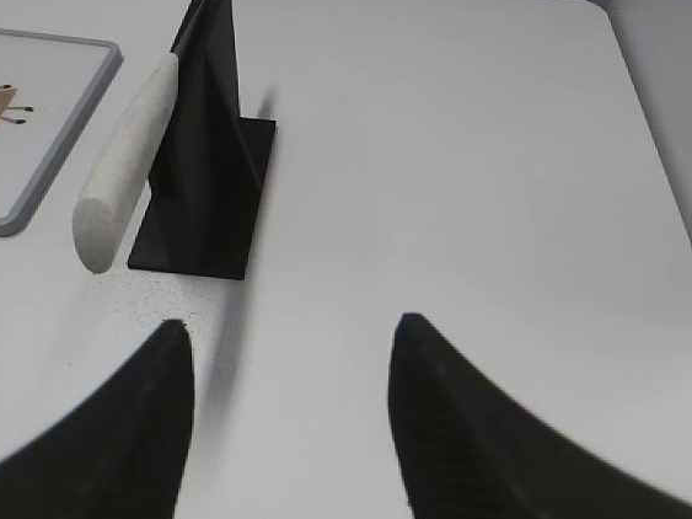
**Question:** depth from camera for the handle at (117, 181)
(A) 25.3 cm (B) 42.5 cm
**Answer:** (A) 25.3 cm

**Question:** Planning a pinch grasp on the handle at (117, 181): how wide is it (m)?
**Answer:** 0.021 m.

